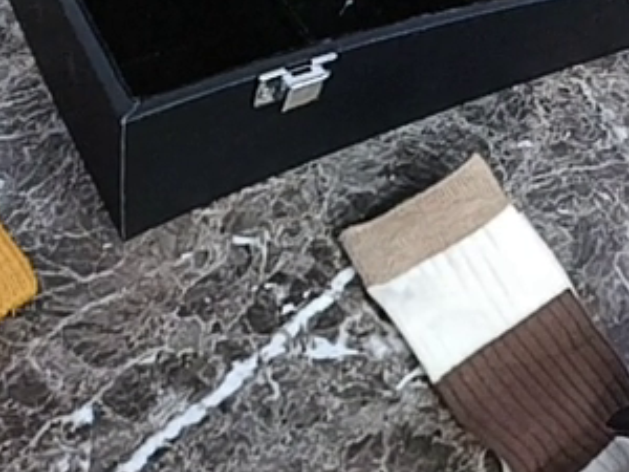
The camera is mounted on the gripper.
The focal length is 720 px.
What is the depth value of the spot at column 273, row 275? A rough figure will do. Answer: 0.29 meters.
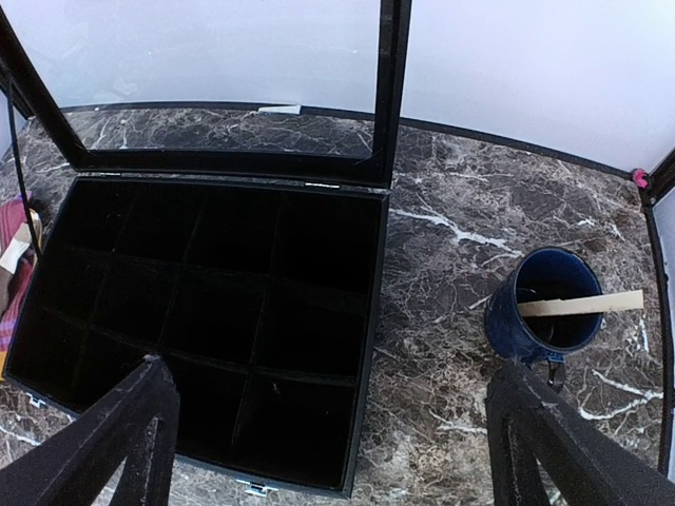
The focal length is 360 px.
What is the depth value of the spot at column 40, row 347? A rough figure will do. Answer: 0.28 meters.
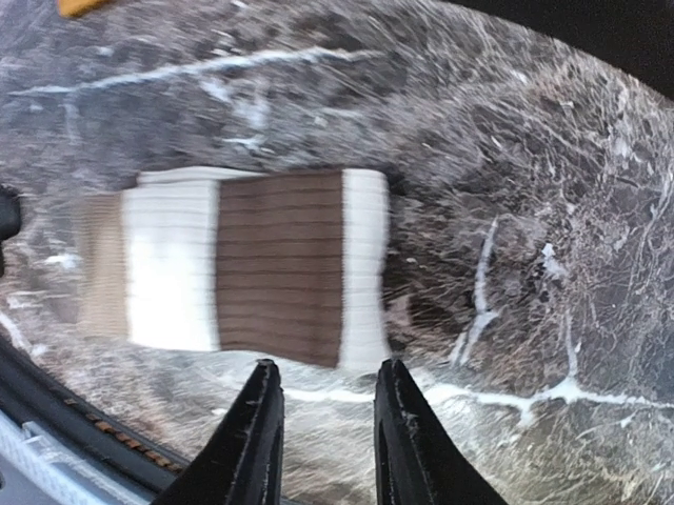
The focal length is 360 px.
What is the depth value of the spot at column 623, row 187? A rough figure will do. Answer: 0.14 meters.
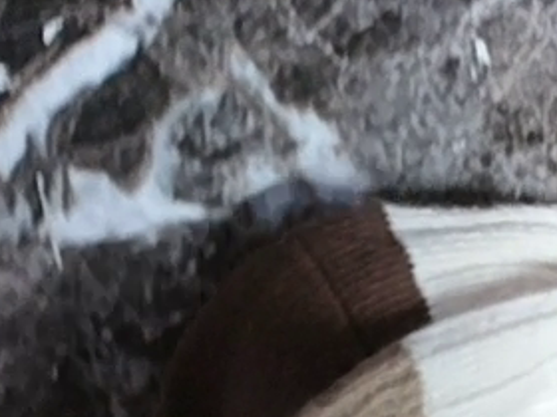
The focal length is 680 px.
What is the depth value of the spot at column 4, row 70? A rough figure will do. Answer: 0.08 meters.
